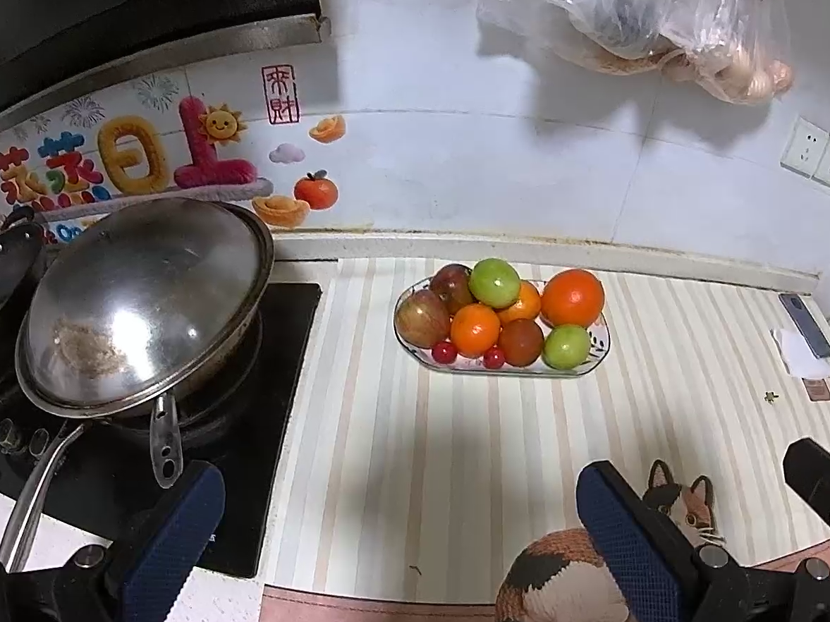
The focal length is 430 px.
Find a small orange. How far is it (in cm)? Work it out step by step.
Pixel: (474, 328)
Opposite edges: (456, 346), (493, 311)
Apparent size = sqrt((493 - 456)^2 + (346 - 311)^2) = 51 px
Real size ≈ 5.9 cm
Depth = focal length * real size / apparent size = 430 * 5.9 / 51 = 49.7 cm
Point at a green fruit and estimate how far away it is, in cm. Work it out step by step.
Pixel: (494, 283)
Opposite edges: (472, 271), (519, 295)
Apparent size = sqrt((519 - 472)^2 + (295 - 271)^2) = 53 px
Real size ≈ 6.1 cm
Depth = focal length * real size / apparent size = 430 * 6.1 / 53 = 49.5 cm
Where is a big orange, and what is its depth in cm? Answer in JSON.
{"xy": [572, 296], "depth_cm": 49.3}
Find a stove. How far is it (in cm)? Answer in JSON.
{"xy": [103, 484], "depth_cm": 40.3}
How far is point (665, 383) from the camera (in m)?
0.49
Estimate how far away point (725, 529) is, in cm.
35.2
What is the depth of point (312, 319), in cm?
56.4
